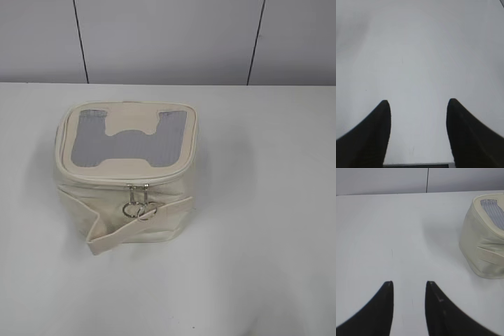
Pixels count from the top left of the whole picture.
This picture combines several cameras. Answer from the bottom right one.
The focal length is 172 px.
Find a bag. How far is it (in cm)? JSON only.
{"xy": [487, 252], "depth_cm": 35.6}
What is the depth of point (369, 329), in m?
0.07
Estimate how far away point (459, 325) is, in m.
0.07
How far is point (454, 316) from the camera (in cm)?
7.6
